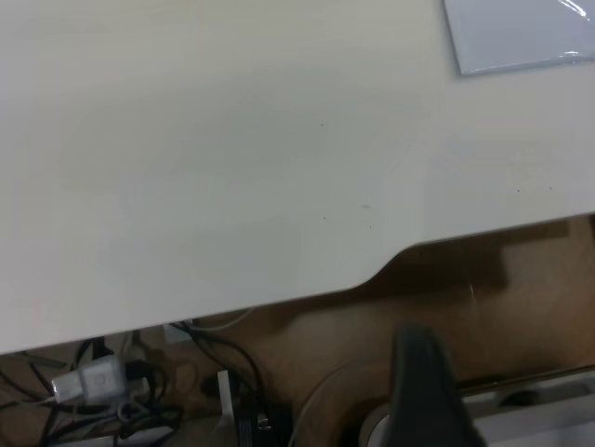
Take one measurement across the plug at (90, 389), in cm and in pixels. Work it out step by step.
Real span: about 8.0 cm
Endpoints: (81, 366), (96, 403)
Span in the image = sqrt((96 - 81)^2 + (403 - 366)^2) = 40 px
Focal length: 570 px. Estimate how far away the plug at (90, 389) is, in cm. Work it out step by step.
Depth = focal length * real span / span in the image = 570 * 8.0 / 40 = 114.0 cm
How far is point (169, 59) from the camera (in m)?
0.463
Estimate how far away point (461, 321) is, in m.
1.248
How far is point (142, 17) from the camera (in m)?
0.469
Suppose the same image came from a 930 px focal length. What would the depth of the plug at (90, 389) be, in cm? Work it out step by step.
Depth = focal length * real span / span in the image = 930 * 8.0 / 40 = 186.0 cm
